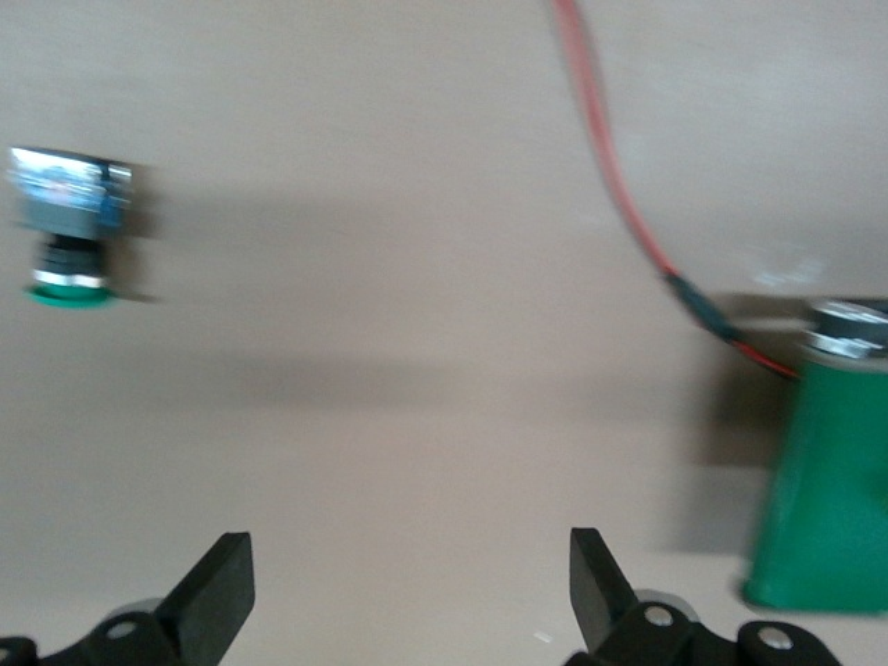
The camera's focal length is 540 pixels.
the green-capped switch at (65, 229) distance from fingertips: 24.1cm
